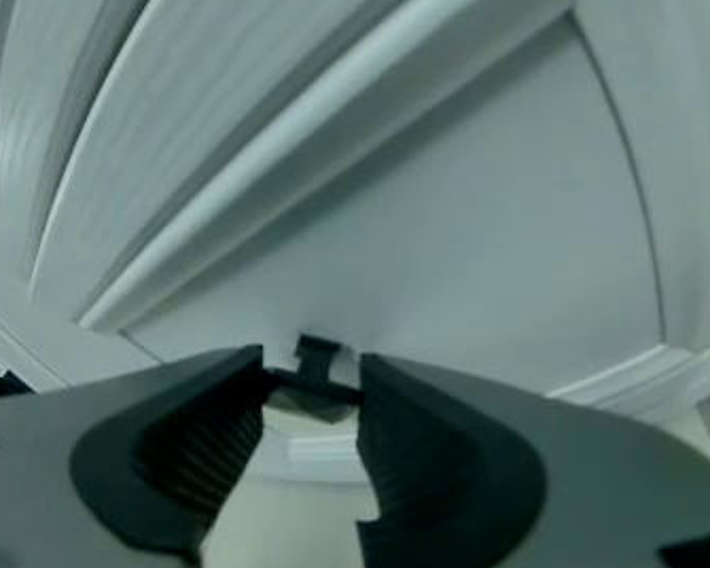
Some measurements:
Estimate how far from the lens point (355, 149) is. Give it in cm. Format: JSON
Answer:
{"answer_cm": 5.6}
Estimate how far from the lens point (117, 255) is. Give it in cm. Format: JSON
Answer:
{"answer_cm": 8.9}
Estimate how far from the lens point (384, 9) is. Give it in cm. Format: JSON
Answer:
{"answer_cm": 3.7}
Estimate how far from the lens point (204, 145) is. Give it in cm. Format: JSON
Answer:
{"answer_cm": 5.7}
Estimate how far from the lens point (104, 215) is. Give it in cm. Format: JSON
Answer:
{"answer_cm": 7.6}
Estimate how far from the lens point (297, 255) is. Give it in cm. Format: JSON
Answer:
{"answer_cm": 8.7}
